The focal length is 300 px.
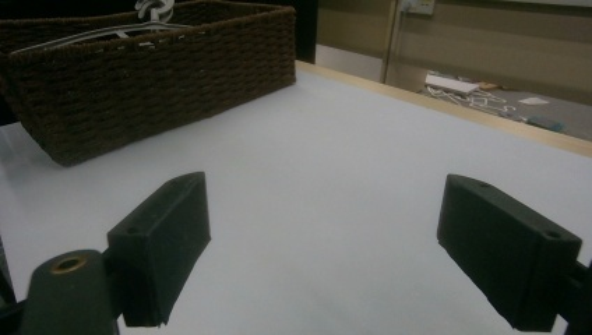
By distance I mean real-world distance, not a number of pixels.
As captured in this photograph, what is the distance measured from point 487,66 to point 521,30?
191 millimetres

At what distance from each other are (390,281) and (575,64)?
5.102ft

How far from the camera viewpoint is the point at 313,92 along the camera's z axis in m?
0.52

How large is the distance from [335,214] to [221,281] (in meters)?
0.12

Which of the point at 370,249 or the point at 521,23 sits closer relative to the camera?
the point at 370,249

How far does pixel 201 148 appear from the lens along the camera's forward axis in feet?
1.22

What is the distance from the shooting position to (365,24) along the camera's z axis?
5.810ft

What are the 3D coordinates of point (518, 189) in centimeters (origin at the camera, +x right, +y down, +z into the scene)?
(22.6, 2.2, 30.5)

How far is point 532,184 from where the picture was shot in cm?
31.0

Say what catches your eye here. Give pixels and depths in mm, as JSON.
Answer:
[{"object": "basket", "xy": [161, 69], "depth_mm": 370}]

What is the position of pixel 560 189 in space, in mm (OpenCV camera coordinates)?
(267, 22, 304)

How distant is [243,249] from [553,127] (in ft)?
6.83

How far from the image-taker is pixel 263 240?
256 mm

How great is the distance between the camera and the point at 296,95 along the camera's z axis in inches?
19.86

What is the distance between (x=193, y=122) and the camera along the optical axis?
428 mm

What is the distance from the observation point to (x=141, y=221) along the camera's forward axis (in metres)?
0.07

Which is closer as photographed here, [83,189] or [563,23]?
[83,189]

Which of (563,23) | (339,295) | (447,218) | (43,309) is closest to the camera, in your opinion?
(43,309)
